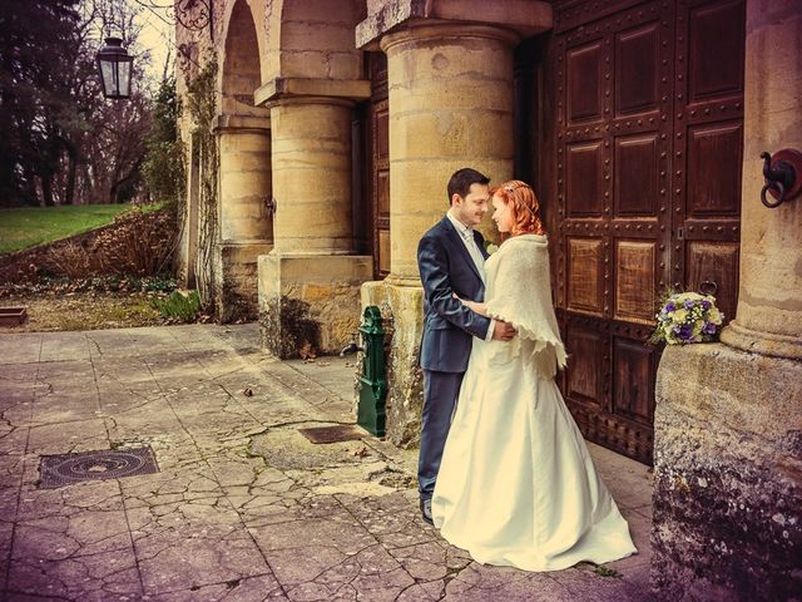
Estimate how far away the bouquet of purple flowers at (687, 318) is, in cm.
347.9
